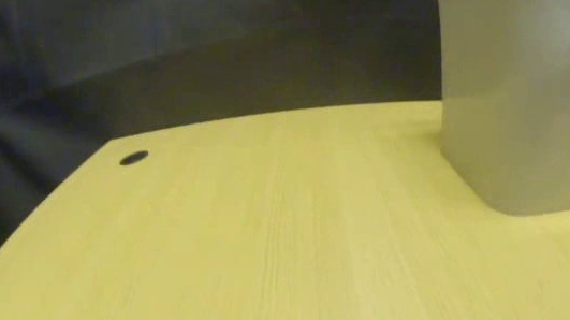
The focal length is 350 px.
Estimate the camera's range to the bin at (540, 91). Measure in cm. A rough figure will do.
Around 22 cm.
If you measured straight from the bin at (540, 91) to the bench at (208, 251) with a ruler, what would you get in cm? A rough figure will do.
About 34 cm.
Depth of the point at (57, 110) from the viewer in cm? A rough figure will do.
Maybe 72 cm.
I'm trying to figure out if the bench at (208, 251) or the point at (511, 76) is closer to the camera. Which?
The point at (511, 76) is in front.
Tell me the distance from the camera to the point at (219, 285). Measure in cm. A rough figure will do.
That's 26 cm.
Would the point at (125, 122) be more than 50 cm from the camera in this shot?
Yes.
Find the depth of the point at (203, 55). Measure in cm. A rough figure will do.
Roughly 67 cm.
